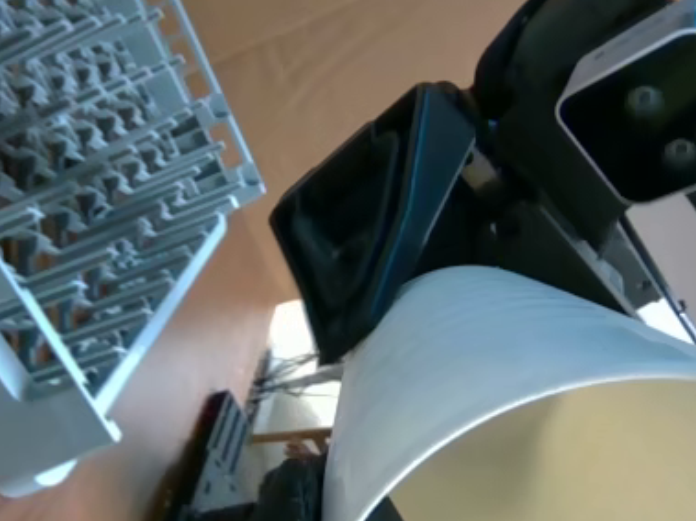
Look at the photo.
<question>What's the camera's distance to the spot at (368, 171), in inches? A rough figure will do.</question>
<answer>Close to 6 inches.</answer>
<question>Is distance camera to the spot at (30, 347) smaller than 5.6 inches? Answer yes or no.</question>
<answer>No</answer>
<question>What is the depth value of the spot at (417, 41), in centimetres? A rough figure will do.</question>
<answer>84 centimetres, roughly.</answer>
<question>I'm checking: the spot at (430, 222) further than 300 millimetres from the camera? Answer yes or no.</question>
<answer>No</answer>
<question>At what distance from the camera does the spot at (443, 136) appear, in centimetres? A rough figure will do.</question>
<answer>About 16 centimetres from the camera.</answer>
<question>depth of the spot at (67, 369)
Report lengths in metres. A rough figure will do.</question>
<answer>Maybe 0.34 metres.</answer>
